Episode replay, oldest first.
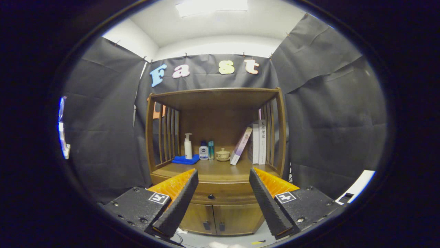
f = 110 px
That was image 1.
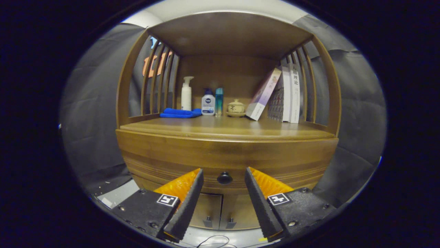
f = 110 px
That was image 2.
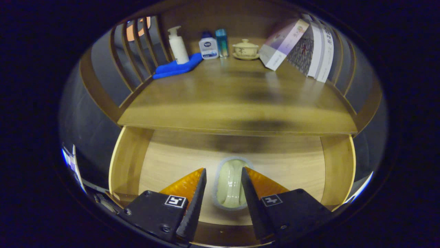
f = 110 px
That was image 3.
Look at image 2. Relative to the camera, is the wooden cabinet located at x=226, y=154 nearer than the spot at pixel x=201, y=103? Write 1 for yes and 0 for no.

1

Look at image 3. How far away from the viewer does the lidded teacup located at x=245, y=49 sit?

Depth: 237mm.

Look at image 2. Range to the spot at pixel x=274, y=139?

Its depth is about 171mm.

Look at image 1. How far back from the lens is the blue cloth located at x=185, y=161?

569mm.

